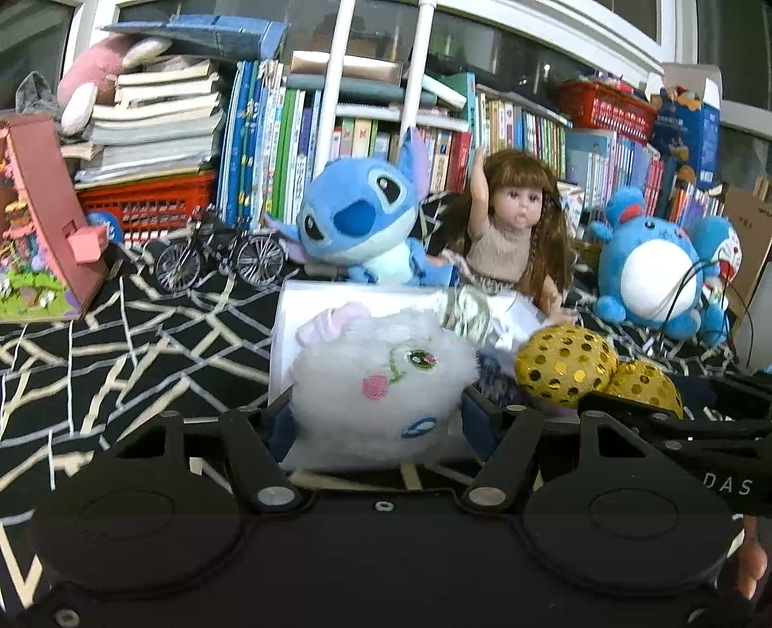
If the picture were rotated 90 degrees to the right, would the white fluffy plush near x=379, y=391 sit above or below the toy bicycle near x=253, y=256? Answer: below
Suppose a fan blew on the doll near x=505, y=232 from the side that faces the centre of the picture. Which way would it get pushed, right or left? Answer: right
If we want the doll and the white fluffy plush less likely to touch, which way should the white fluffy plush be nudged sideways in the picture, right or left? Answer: left
